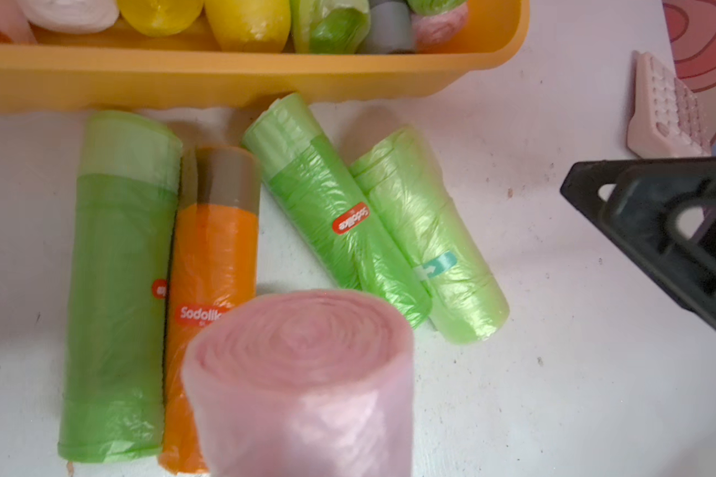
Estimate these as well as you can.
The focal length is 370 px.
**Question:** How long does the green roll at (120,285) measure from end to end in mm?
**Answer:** about 146 mm

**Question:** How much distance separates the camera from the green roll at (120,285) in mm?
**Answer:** about 167 mm

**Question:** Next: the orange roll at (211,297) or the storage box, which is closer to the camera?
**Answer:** the storage box

